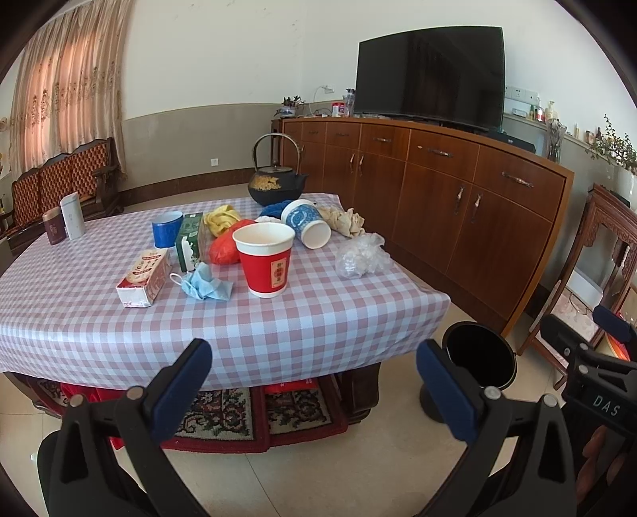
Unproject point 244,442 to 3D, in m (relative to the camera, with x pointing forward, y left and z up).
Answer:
(0.425, 0.148, -0.378)

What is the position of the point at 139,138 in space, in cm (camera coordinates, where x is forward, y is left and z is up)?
(182.6, 183.3, 141.1)

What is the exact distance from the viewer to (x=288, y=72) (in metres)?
2.185

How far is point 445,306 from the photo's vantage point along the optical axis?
339 mm

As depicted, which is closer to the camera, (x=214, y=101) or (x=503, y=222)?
(x=503, y=222)

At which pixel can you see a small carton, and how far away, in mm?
(143, 279), 279 mm

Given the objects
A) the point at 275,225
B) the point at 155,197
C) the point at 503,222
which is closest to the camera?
the point at 275,225

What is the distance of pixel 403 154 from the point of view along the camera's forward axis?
41.80 inches

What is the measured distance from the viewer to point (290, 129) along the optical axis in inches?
77.93

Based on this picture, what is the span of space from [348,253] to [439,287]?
0.951 metres

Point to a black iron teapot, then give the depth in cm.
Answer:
(274, 182), 55.6 cm

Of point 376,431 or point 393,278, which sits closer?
point 393,278

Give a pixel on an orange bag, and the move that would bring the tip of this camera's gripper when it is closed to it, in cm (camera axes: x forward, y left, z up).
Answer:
(225,247), offset (21.9, 13.0, 7.0)

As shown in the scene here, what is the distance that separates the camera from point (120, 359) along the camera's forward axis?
234 mm

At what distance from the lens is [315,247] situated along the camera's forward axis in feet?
1.400

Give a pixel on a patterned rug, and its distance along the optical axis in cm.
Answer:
[238, 413], 47.4 cm

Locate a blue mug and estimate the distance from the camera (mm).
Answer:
[167, 228], 406 mm

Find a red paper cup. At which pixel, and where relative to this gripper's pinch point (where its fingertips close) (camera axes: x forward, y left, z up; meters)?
(264,257), offset (0.144, 0.053, 0.050)

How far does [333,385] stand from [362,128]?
1.343 metres

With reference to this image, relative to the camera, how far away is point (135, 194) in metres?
2.099

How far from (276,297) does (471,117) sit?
1.320 m

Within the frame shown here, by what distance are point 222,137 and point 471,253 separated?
2.616 meters

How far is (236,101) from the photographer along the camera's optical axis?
7.009 ft
